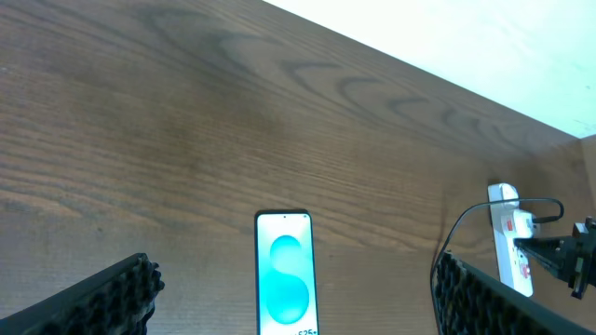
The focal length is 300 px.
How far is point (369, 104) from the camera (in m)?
0.505
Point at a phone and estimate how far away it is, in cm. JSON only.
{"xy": [284, 250], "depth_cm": 36.8}
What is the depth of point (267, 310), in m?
0.344
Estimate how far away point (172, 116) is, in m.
0.356
